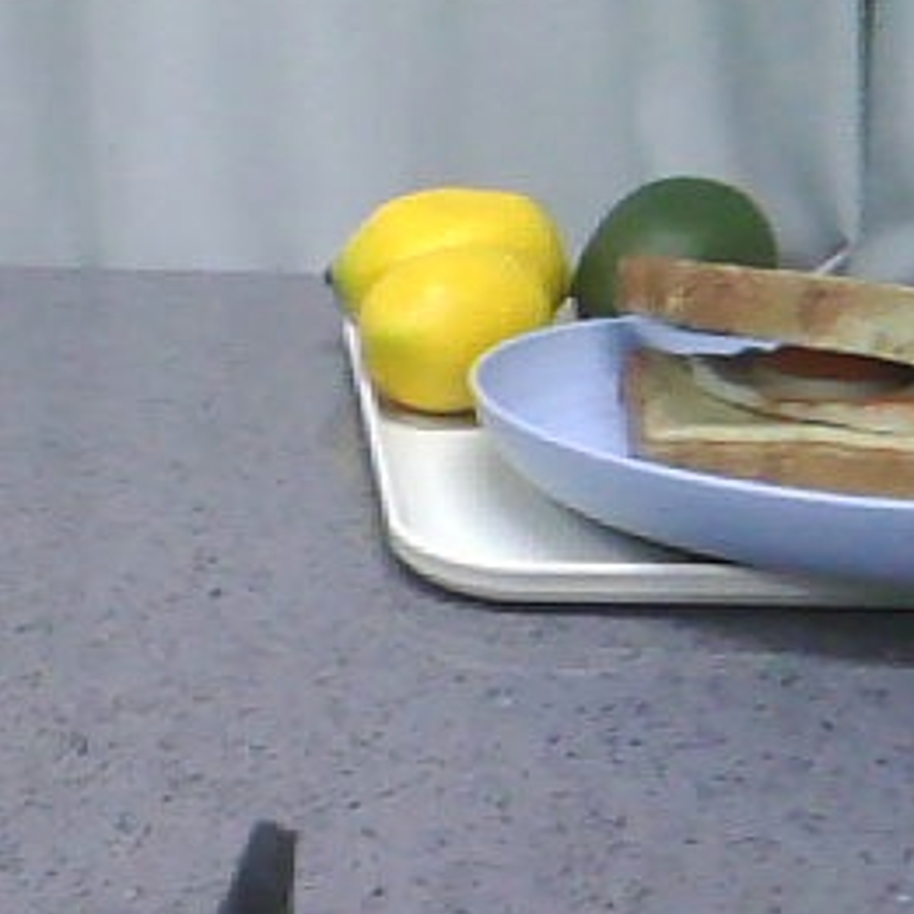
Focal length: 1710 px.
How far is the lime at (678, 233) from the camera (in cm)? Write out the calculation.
True size ≈ 7.0 cm
Opposite edges: (578, 263), (762, 209)
Size in pixels = √((762 − 578)² + (263 − 209)²) = 192 px
Distance from the camera = focal length × true size ÷ size in pixels = 1710 × 7.0 ÷ 192 = 62.3 cm
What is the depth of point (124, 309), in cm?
71.5
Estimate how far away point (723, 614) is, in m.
0.471
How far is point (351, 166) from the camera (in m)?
0.760
